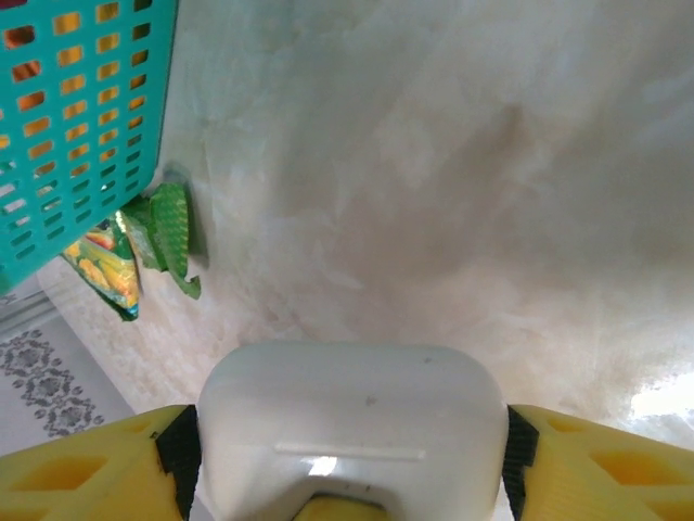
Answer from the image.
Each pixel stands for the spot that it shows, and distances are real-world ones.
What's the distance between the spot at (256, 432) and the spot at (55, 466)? Roughly 3.3 cm.
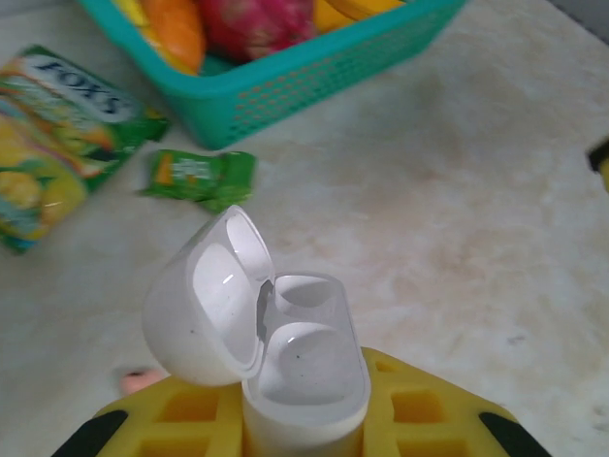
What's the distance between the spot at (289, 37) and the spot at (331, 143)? Roughly 9.3 cm.
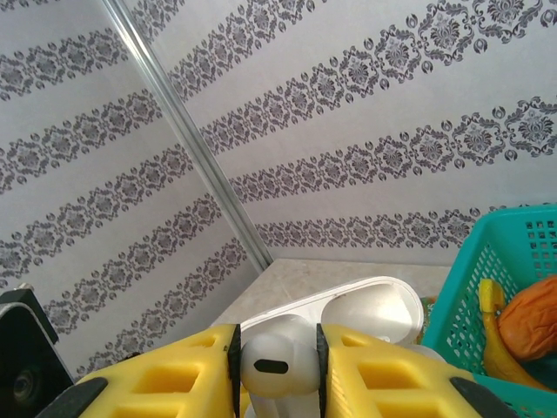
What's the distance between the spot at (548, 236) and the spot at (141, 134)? Roughly 73.5 cm.
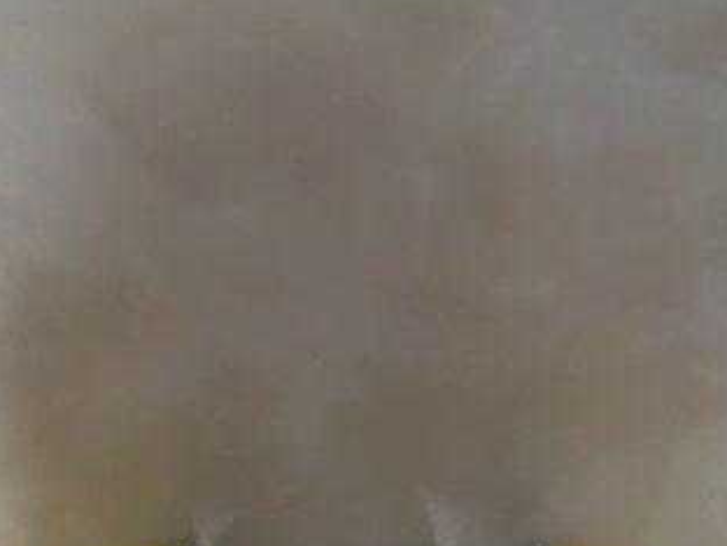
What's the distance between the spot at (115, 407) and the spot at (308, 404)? Roughly 1.8 cm.
